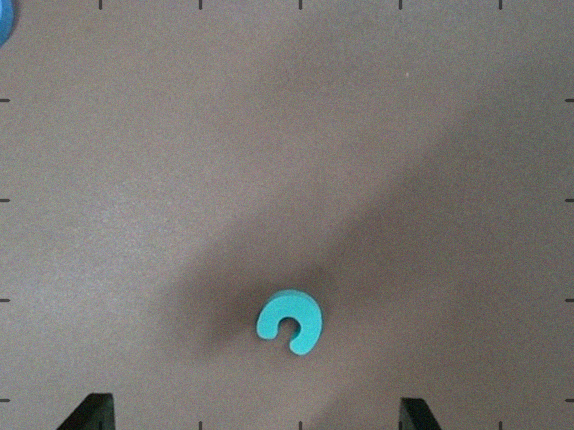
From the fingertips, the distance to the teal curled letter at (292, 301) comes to 4.5 centimeters.
